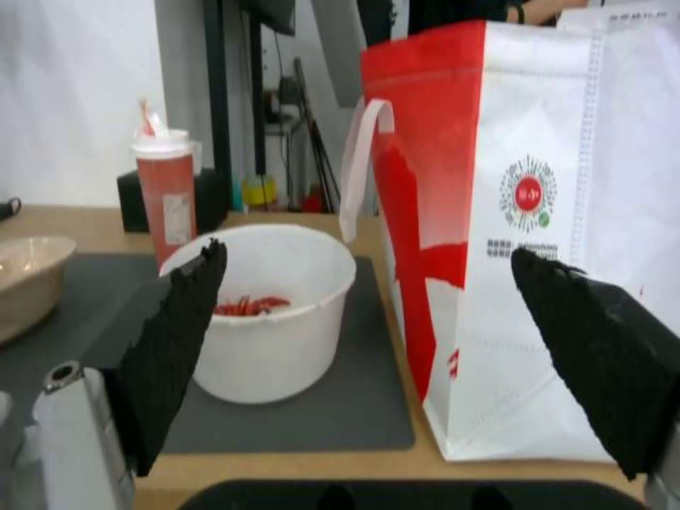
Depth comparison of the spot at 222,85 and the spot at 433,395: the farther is the spot at 222,85.
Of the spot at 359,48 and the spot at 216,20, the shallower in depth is the spot at 216,20.
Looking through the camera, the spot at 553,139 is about 27.3 centimetres away.
